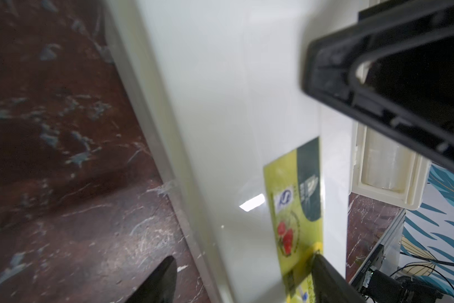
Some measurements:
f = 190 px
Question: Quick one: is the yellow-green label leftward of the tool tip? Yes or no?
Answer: no

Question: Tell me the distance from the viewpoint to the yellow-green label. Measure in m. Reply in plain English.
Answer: Measured from the camera, the yellow-green label is 0.083 meters away.

